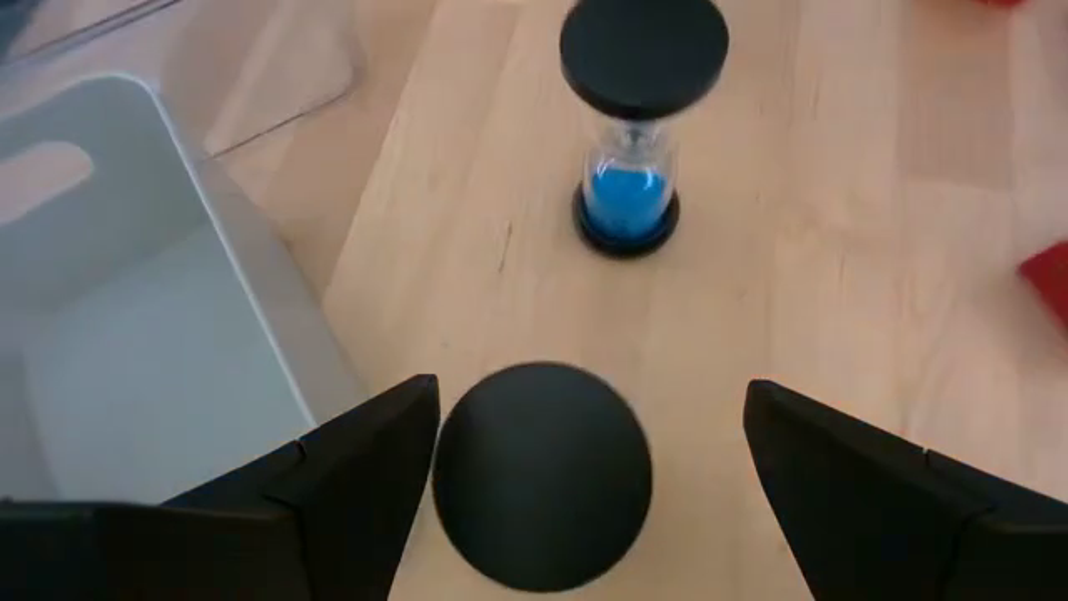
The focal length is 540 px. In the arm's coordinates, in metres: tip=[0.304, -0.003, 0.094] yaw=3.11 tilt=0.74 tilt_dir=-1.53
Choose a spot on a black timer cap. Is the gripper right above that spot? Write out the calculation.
Black timer cap: at (543, 476)
Where the gripper would land: (588, 405)
Offset right in the picture ≈ -0.010 m
Offset up in the picture ≈ -0.014 m
Picture right, in the arm's axes = (cos(yaw), sin(yaw)) = (cos(3.11), sin(3.11)) = (-1.000, 0.032)
Picture up, in the arm's axes = (-sin(yaw), cos(yaw)) = (-0.032, -1.000)
Move = offset right × picture right + offset up × picture up = -0.010 × (-1.000, 0.032) + (-0.014) × (-0.032, -1.000) = (0.010, 0.014) m
Goal = tip + move = (0.304, -0.003) + (0.010, 0.014) = (0.314, 0.011) m
Distance to move = √(0.010² + 0.014²) = 0.017 m
Lined up (within 0.02 m)? 0.017 < 0.02, so yes
